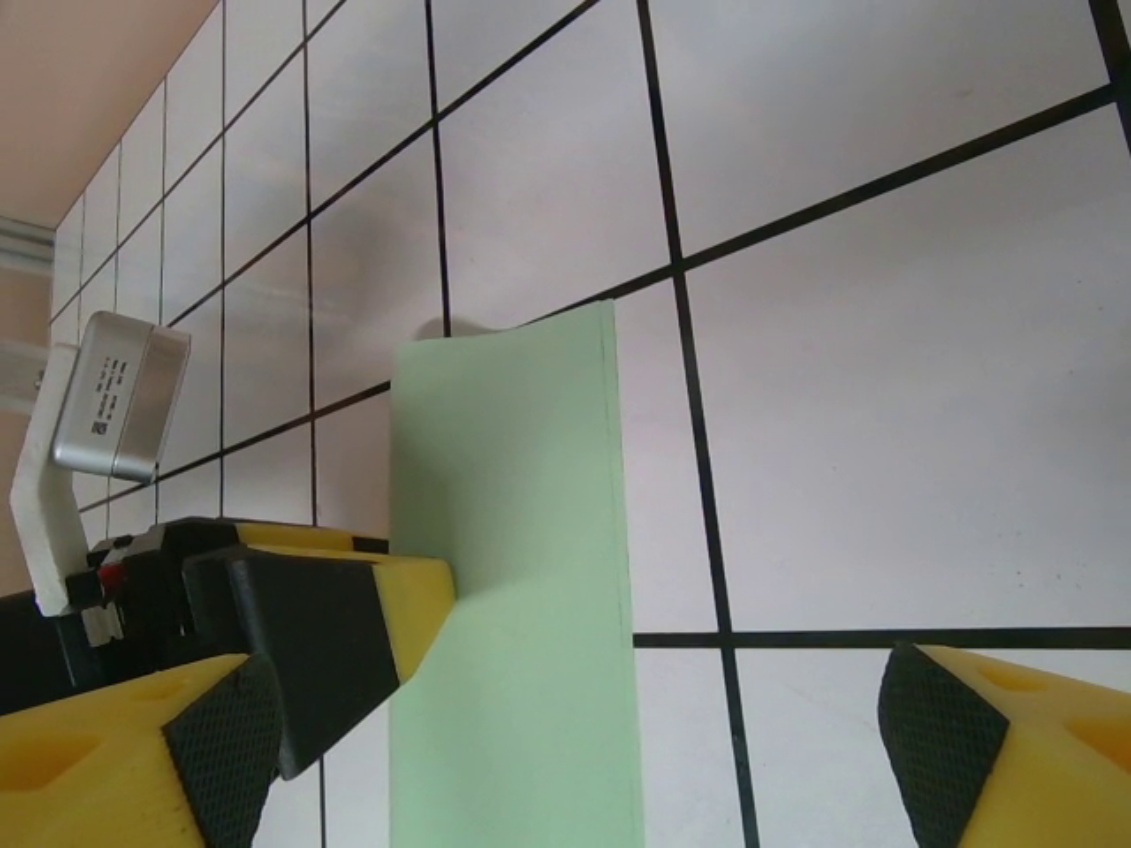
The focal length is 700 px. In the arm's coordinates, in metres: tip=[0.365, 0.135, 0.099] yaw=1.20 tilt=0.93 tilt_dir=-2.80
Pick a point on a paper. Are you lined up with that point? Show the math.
Paper: at (513, 725)
Spot straight below the gripper: (837, 633)
Offset right in the image ≈ -0.106 m
Offset up in the image ≈ -0.033 m
Image right, in the arm's axes = (cos(yaw), sin(yaw)) = (cos(1.20), sin(1.20)) = (0.362, 0.932)
Image up, in the arm's axes = (-sin(yaw), cos(yaw)) = (-0.932, 0.362)
Move = offset right × image right + offset up × image up = -0.106 × (0.362, 0.932) + (-0.033) × (-0.932, 0.362) = (-0.008, -0.111) m
Goal = tip + move = (0.365, 0.135) + (-0.008, -0.111) = (0.357, 0.024) m
Length of the move = √((-0.008)² + (-0.111)²) = 0.111 m
Lined up (within 0.02 m)? 0.111 ≥ 0.02, so no
